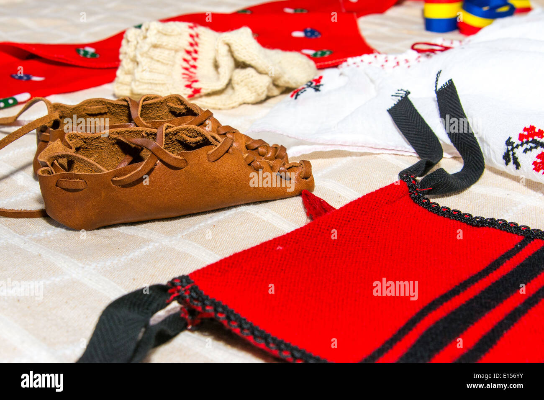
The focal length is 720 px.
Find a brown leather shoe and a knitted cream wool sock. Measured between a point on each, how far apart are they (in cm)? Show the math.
Brown leather shoe: pixel (157, 174), depth: about 55.6 cm
Knitted cream wool sock: pixel (205, 66), depth: about 78.2 cm
Offset across the image: about 12.7 cm
Depth offset = 78.2 - 55.6 = 22.6 cm
Total distance = sqrt(offset across the image^2 + depth offset^2) = sqrt(12.7^2 + 22.6^2) = 25.9 cm
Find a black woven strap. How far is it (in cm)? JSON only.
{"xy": [433, 144], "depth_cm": 64.5}
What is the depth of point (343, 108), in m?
0.719
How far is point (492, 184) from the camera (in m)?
0.632
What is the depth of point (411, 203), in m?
0.575
